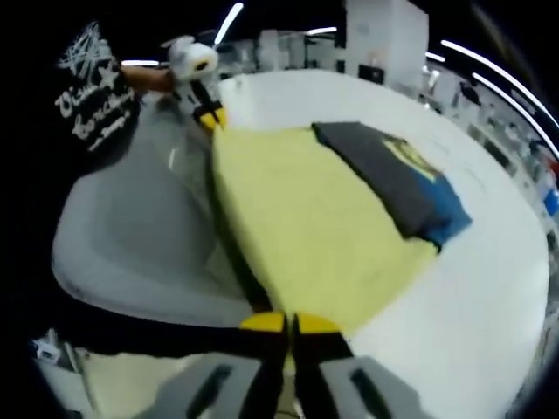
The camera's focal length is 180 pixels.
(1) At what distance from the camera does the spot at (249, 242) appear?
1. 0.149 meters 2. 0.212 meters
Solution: 1
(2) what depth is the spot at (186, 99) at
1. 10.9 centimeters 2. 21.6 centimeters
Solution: 2
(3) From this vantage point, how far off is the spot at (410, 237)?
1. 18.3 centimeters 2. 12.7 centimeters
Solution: 1
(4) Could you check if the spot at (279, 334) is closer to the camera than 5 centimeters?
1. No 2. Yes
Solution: 1
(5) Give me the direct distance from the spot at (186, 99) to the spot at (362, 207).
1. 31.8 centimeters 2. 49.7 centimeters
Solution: 1
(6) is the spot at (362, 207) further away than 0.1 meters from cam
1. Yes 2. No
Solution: 1
